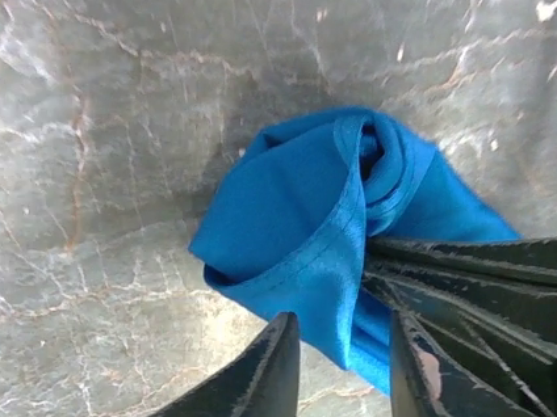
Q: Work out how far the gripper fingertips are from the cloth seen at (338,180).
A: 3.8 cm
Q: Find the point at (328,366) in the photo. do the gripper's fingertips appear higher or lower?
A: higher
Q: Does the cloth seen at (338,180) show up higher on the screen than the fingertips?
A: yes
